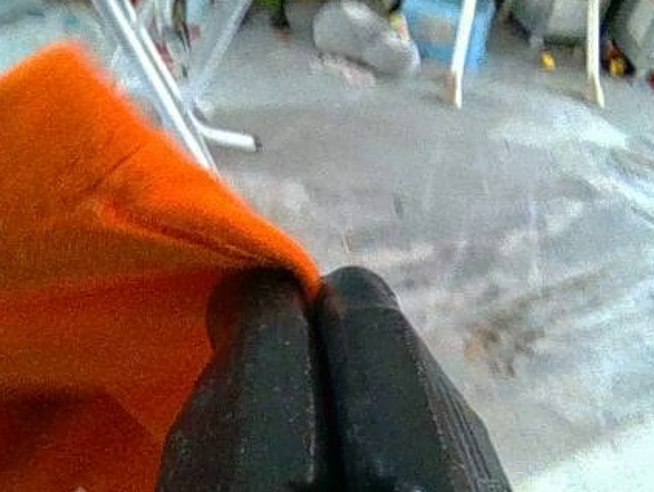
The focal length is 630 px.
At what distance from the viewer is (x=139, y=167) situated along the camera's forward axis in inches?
3.02

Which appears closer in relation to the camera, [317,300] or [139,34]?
[317,300]

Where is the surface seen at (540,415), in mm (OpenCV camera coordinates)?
(357, 287, 1084)

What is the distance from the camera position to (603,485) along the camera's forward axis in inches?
39.53

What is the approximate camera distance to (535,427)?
106.3 centimetres

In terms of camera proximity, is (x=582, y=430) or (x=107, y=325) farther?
(x=582, y=430)

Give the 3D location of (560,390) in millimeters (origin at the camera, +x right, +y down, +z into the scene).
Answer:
(407, 255, 1132)

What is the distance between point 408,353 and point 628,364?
128.0 cm

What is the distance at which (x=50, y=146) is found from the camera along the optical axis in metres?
0.076

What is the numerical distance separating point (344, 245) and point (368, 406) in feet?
4.202

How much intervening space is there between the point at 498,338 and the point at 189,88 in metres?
0.710

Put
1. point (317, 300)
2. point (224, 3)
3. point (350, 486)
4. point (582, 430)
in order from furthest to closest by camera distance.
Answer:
point (582, 430) → point (224, 3) → point (317, 300) → point (350, 486)

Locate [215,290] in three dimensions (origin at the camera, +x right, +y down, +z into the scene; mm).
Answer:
(-15, 6, 83)

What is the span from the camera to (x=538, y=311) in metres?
1.275

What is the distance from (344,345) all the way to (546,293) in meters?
1.328

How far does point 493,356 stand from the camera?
3.826ft

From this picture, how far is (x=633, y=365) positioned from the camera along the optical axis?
1.205 metres

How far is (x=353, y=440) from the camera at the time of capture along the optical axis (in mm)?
60

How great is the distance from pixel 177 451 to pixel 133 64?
87.4cm

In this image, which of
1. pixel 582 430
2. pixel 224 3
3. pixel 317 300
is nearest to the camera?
pixel 317 300

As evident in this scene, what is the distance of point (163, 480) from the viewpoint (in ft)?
0.197

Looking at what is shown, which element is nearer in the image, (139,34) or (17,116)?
(17,116)

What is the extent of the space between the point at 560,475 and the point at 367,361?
1061 mm
